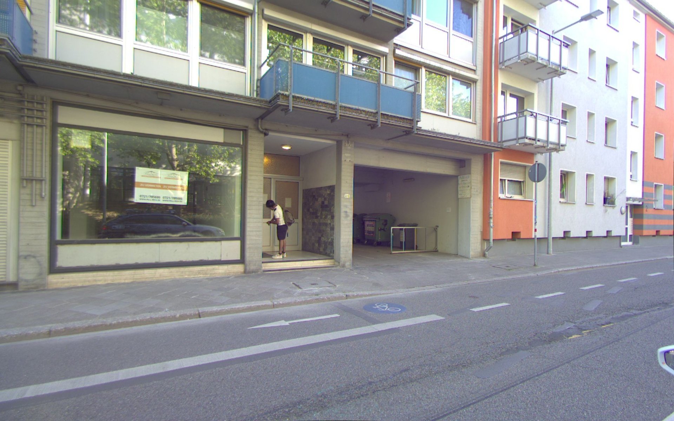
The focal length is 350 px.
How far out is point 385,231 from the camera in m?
15.5

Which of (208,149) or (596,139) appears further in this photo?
(596,139)

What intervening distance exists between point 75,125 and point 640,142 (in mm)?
24691

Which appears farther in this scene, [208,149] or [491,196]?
[491,196]

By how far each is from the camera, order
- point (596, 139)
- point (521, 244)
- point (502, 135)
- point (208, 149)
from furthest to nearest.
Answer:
point (596, 139) > point (521, 244) > point (502, 135) > point (208, 149)

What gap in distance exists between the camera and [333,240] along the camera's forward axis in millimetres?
9664

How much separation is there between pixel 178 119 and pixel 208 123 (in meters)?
0.63

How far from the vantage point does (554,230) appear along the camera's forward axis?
47.8ft

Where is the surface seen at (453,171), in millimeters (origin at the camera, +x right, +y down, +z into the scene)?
(4128, -1451, 12513)

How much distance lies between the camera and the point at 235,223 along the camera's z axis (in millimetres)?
8713

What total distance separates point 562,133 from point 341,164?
11045 millimetres

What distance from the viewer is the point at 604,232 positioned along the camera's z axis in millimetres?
17100

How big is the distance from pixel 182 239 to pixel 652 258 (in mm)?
16470

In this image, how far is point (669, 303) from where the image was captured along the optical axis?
6341 millimetres

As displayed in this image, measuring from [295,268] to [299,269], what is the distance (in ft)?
0.47

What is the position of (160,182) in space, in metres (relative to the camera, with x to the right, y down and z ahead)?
(-3.83, -0.63, 7.37)

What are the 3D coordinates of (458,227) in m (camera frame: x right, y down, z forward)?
(4.31, 0.51, 12.48)

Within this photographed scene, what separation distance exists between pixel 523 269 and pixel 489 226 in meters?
2.54

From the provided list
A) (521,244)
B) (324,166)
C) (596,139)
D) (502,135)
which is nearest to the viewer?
(324,166)

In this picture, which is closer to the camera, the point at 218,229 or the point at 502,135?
the point at 218,229

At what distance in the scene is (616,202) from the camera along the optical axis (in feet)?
57.1

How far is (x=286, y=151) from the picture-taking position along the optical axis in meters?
11.3

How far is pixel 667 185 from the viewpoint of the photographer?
20.7 meters
